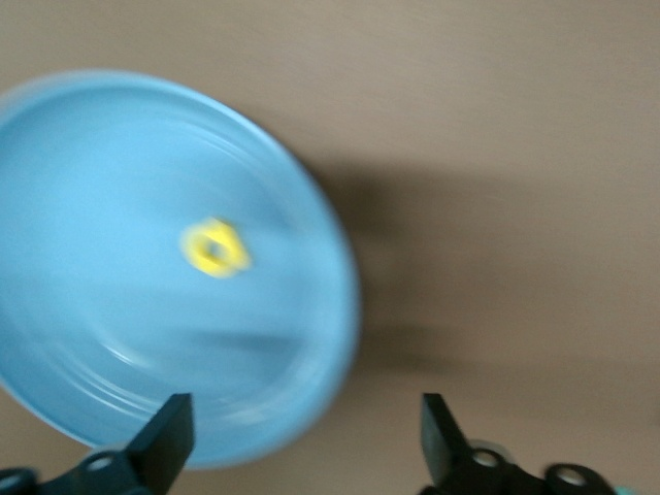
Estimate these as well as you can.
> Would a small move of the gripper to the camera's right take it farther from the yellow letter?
Yes.
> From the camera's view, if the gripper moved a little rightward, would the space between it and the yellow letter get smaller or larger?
Larger.
